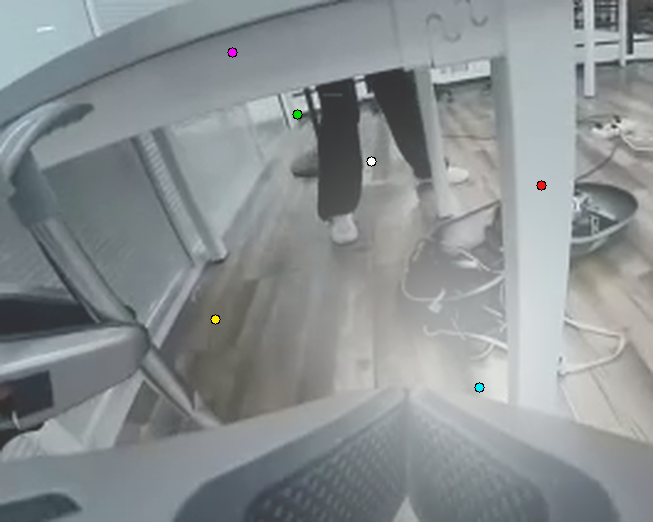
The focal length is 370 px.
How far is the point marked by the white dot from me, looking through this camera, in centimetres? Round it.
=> 188
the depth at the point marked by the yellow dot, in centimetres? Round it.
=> 118
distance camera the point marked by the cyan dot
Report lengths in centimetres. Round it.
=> 71
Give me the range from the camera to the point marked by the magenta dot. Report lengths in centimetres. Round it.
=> 21
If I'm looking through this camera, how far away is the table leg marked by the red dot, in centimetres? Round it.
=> 24
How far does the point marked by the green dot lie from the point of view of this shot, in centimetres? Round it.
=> 308
